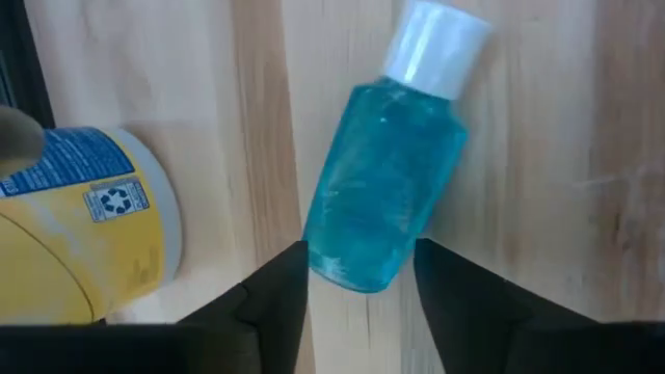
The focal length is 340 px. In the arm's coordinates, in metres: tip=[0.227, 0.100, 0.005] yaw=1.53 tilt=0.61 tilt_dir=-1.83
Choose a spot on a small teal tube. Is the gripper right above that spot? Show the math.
Small teal tube: at (384, 178)
Going straight down, the gripper lands at: (365, 248)
Error right in the image ≈ 0.009 m
Error up in the image ≈ 0.025 m
Image right, in the arm's axes = (cos(yaw), sin(yaw)) = (cos(1.53), sin(1.53)) = (0.041, 0.999)
Image up, in the arm's axes = (-sin(yaw), cos(yaw)) = (-0.999, 0.041)
Move = error right × image right + error up × image up = 0.009 × (0.041, 0.999) + 0.025 × (-0.999, 0.041) = (-0.025, 0.010) m
New position = tip + move = (0.227, 0.100) + (-0.025, 0.010) = (0.202, 0.110) m
Distance to move = √((-0.025)² + 0.010²) = 0.027 m
Lined up (within 0.02 m)? 0.027 ≥ 0.02, so no
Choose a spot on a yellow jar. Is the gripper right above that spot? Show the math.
Yellow jar: at (72, 224)
Going straight down, the gripper lands at: (365, 248)
Error right in the image ≈ -0.123 m
Error up in the image ≈ -0.003 m
Image right, in the arm's axes = (cos(yaw), sin(yaw)) = (cos(1.53), sin(1.53)) = (0.041, 0.999)
Image up, in the arm's axes = (-sin(yaw), cos(yaw)) = (-0.999, 0.041)
Move = error right × image right + error up × image up = -0.123 × (0.041, 0.999) + (-0.003) × (-0.999, 0.041) = (-0.002, -0.123) m
New position = tip + move = (0.227, 0.100) + (-0.002, -0.123) = (0.225, -0.023) m
Distance to move = √((-0.002)² + (-0.123)²) = 0.123 m
Lined up (within 0.02 m)? 0.123 ≥ 0.02, so no
